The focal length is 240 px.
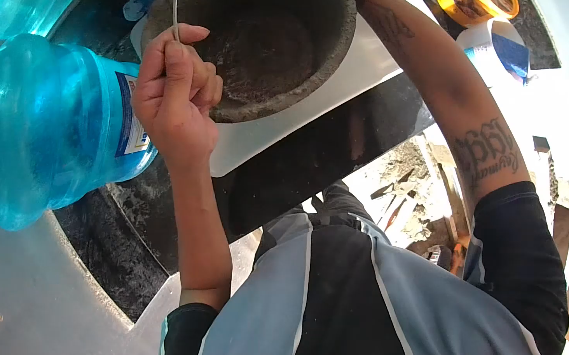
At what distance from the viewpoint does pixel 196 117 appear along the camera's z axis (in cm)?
17.8

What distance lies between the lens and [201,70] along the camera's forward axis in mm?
176

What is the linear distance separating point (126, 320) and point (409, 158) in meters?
1.548

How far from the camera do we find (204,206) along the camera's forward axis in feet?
0.853

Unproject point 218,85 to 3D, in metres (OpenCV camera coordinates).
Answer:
(-0.062, -0.088, 0.209)

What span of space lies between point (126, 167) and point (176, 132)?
0.315 meters

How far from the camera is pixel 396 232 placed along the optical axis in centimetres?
139.9

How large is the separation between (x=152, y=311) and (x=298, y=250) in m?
0.380

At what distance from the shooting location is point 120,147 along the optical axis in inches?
12.35

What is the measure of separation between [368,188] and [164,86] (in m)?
1.367

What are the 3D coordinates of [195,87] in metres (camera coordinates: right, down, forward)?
(-0.073, -0.075, 0.177)

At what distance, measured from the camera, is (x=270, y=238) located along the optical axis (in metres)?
0.476

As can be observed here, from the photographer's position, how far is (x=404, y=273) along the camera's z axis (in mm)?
234

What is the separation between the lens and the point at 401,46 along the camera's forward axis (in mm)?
217

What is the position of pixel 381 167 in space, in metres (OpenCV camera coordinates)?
(0.584, -0.065, 1.365)

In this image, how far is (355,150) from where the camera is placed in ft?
2.324
